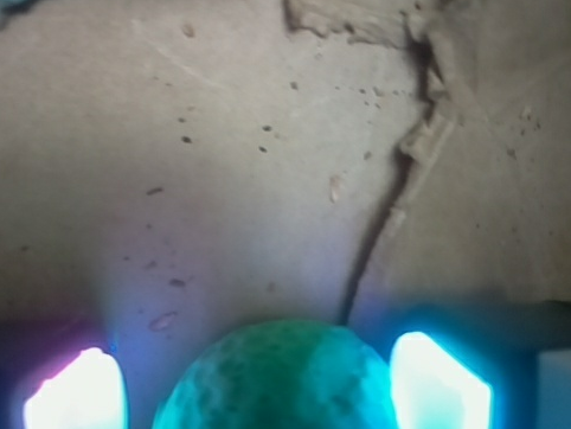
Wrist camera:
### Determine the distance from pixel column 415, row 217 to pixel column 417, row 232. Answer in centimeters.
0.3 cm

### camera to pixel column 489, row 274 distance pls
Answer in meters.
0.076 m

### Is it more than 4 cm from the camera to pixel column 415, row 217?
yes

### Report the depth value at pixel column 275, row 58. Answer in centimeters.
6.3 cm

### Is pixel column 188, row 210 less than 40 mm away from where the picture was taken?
no

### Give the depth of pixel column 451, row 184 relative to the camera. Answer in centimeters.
7.2 cm

